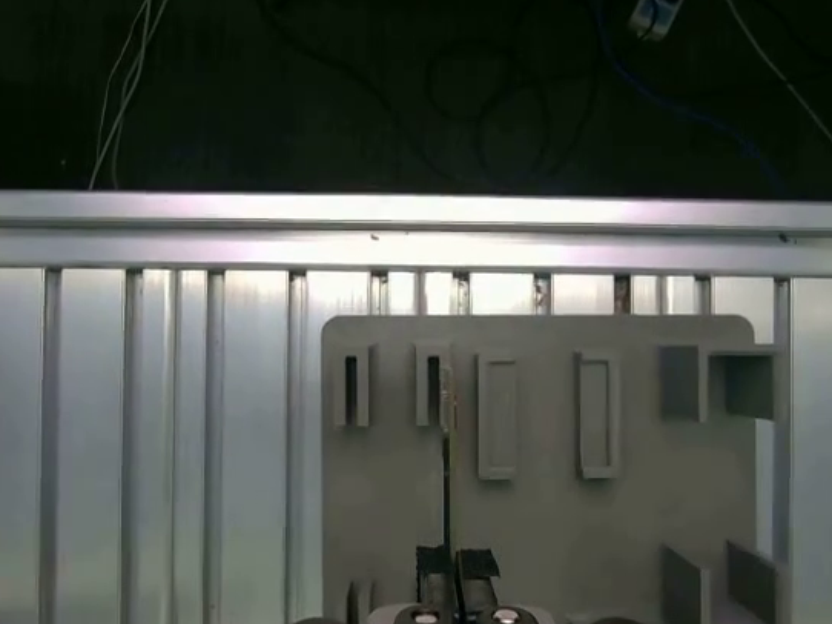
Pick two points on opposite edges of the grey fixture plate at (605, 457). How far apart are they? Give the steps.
True size ≈ 20.6 cm
Opposite edges: (324, 482), (754, 482)
Size in the image = 754 - 324 = 430 px
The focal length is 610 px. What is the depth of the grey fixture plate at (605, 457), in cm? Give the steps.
Depth = focal length × true size / size in the image = 610 × 20.6 / 430 = 29.2 cm
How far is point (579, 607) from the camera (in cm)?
28.7
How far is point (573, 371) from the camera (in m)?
0.29
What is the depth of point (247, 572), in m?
0.29
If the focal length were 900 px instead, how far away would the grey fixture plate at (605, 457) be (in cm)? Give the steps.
Depth = focal length × true size / size in the image = 900 × 20.6 / 430 = 43.1 cm
